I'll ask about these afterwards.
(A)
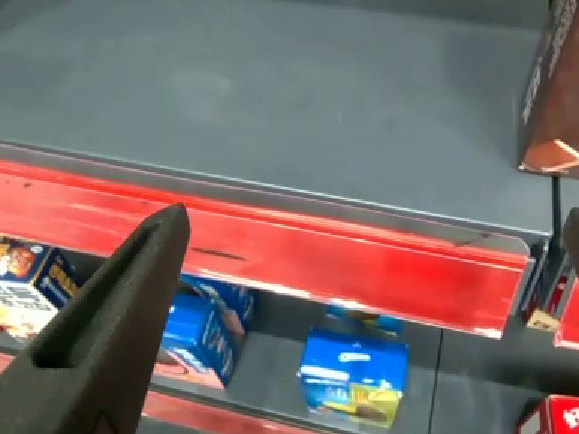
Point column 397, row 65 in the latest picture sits 24.3 centimetres from the camera.
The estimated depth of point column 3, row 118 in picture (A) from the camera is 25.4 centimetres.
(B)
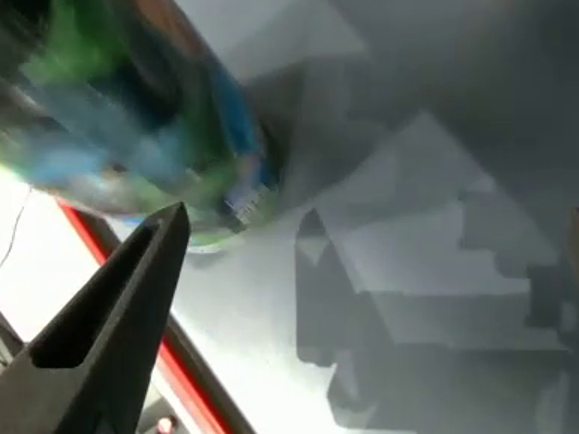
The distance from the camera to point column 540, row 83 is 21.1 centimetres.
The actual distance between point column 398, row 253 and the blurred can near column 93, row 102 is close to 14.5 centimetres.
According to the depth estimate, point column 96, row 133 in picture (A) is 23.9 centimetres from the camera.
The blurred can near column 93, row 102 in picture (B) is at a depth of 9.7 centimetres.
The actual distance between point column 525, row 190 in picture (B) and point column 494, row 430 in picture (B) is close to 10.1 centimetres.
